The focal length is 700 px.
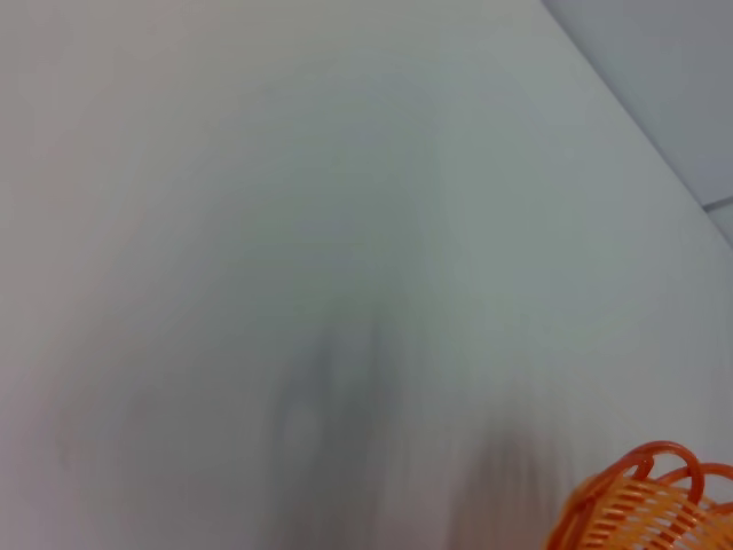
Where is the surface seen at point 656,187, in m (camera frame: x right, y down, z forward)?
(0.228, -0.069, 0.538)

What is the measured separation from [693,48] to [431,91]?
0.25m

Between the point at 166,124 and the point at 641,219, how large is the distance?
0.38 m

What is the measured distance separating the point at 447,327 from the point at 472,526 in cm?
7.6

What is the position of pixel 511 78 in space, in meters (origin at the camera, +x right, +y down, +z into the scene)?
(0.086, -0.113, 0.398)

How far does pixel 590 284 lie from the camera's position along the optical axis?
0.39m

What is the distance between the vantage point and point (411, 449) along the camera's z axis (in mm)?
249

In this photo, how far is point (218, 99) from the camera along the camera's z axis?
23.3cm

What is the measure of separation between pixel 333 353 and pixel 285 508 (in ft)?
0.17

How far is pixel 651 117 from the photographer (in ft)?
1.76

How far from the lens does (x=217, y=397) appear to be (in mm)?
199

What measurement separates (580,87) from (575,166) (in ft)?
0.27

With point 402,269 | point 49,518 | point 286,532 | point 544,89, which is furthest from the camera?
point 544,89

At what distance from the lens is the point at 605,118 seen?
19.43 inches

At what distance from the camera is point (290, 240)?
23.6cm

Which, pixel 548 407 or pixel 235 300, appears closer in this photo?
pixel 235 300

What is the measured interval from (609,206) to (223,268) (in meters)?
0.31

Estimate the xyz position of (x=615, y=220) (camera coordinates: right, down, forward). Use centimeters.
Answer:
(16.4, -3.7, 45.0)

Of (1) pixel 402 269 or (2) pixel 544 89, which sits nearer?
(1) pixel 402 269

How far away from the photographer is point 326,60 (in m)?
0.28

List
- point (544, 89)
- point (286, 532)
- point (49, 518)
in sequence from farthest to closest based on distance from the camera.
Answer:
1. point (544, 89)
2. point (286, 532)
3. point (49, 518)

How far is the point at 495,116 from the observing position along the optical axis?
37.0cm

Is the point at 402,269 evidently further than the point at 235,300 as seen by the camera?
Yes
